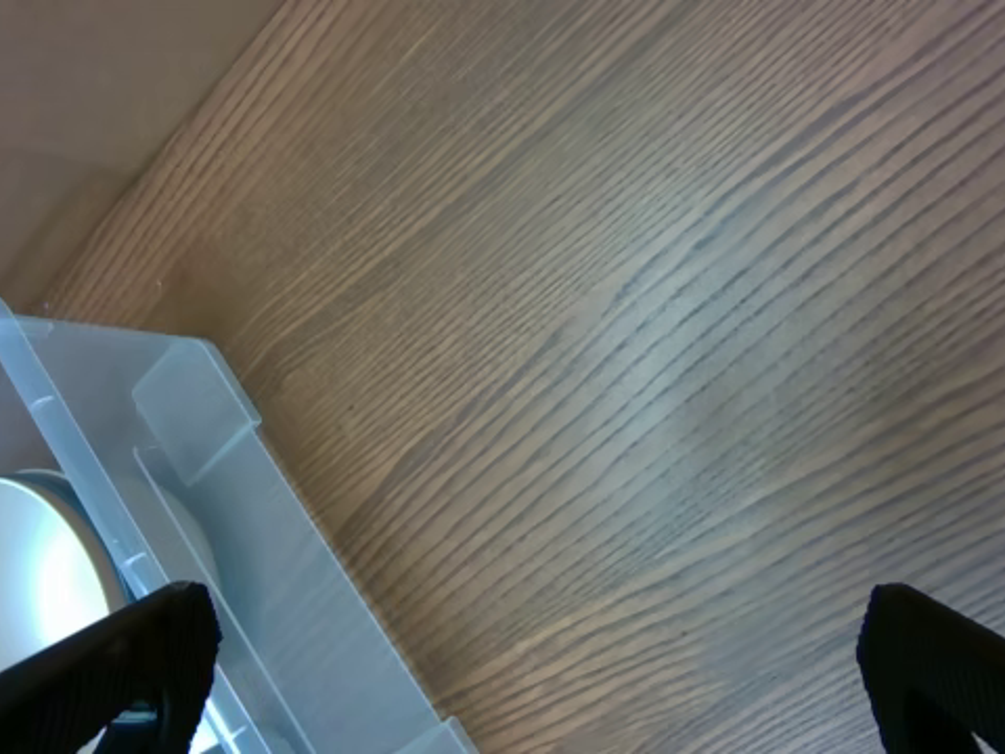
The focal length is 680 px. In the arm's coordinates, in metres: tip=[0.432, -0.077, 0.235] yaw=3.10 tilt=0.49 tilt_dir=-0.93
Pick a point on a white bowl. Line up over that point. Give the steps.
White bowl: at (11, 585)
Going straight down, the gripper lands at: (694, 423)
Gap right in the picture ≈ -0.373 m
Gap up in the picture ≈ -0.104 m
Picture right, in the arm's axes = (cos(yaw), sin(yaw)) = (cos(3.10), sin(3.10)) = (-0.999, 0.042)
Picture up, in the arm's axes = (-sin(yaw), cos(yaw)) = (-0.042, -0.999)
Move = gap right × picture right + gap up × picture up = -0.373 × (-0.999, 0.042) + (-0.104) × (-0.042, -0.999) = (0.377, 0.088) m
Goal = tip + move = (0.432, -0.077) + (0.377, 0.088) = (0.809, 0.011) m
Distance to move = √(0.377² + 0.088²) = 0.387 m
Lined up to begin with (within 0.02 m)? 0.387 ≥ 0.02, so no
